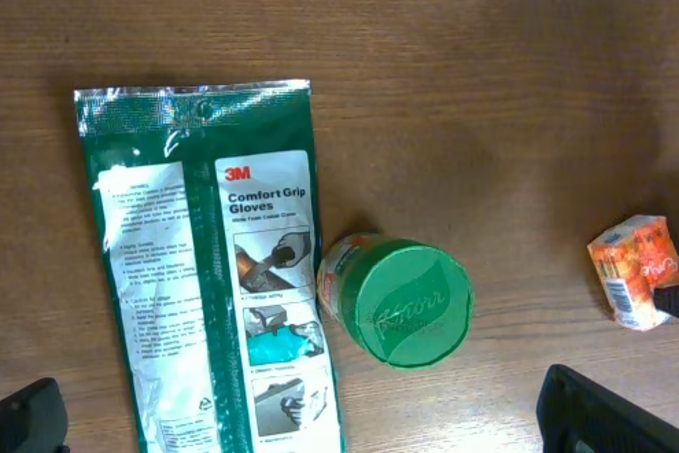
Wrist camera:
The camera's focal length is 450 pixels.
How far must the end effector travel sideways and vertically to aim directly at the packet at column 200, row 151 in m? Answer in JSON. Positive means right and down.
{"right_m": -0.055, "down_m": -0.003}

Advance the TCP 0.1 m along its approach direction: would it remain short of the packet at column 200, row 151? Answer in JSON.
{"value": true}

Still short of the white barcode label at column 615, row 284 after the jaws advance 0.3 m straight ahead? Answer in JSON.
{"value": false}

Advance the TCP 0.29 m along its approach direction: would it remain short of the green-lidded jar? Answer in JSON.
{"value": false}

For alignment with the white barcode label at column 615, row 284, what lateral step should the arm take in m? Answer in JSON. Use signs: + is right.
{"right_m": 0.241}

